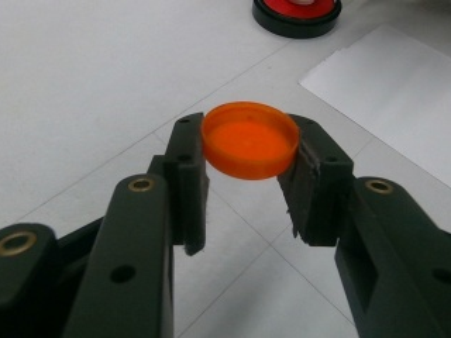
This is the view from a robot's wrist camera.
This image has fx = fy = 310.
The true width of the orange cap seen at 248,140 is 0.031 m.
From where the picture was taken, the orange cap seen at 248,140 is about 0.101 m away.
